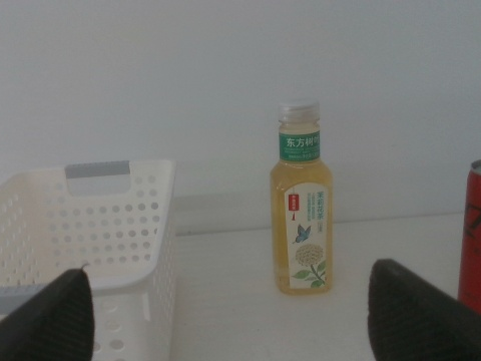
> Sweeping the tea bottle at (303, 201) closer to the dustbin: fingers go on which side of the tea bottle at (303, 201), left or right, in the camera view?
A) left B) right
B)
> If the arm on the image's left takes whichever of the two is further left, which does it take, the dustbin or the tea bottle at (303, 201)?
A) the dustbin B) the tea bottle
A)
